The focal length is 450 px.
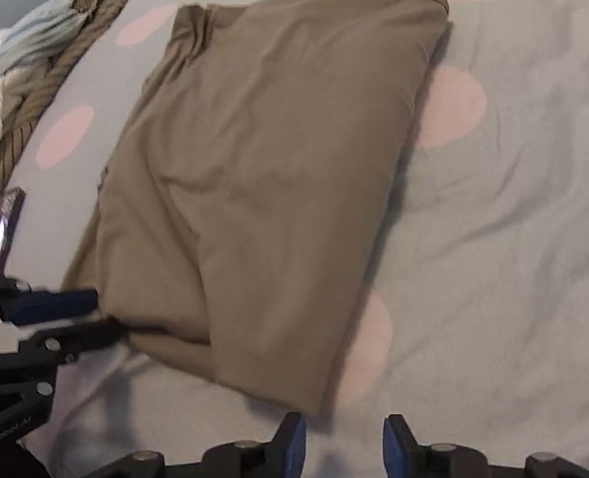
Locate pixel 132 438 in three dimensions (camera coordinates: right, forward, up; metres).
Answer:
(-0.088, 0.219, -0.101)

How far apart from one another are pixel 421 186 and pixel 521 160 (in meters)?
0.054

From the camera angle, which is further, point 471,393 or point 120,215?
point 120,215

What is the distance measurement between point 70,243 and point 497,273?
29.0cm

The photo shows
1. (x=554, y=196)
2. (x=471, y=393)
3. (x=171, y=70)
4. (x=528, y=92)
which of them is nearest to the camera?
(x=471, y=393)

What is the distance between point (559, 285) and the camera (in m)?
0.175

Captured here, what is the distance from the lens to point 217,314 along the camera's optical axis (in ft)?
0.742

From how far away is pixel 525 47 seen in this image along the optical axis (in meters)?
0.252

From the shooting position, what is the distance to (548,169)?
0.670 ft

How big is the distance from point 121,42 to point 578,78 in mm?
452

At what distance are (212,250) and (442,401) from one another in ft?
0.466

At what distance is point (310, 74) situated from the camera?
0.286 metres

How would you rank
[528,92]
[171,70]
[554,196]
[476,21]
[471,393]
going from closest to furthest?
[471,393] → [554,196] → [528,92] → [476,21] → [171,70]

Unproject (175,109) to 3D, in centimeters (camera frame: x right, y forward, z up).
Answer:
(-8.9, 33.0, 9.8)

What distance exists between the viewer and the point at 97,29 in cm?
51.7

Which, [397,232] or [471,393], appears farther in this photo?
[397,232]

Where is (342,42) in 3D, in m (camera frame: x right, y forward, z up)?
(0.028, 0.290, 0.132)

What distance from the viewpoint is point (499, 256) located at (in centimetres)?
19.2

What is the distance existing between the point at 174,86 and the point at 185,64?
23 mm

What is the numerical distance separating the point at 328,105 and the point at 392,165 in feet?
0.212

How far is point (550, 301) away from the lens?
17.3 cm

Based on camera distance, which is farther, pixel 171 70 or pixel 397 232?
pixel 171 70

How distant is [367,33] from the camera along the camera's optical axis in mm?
284
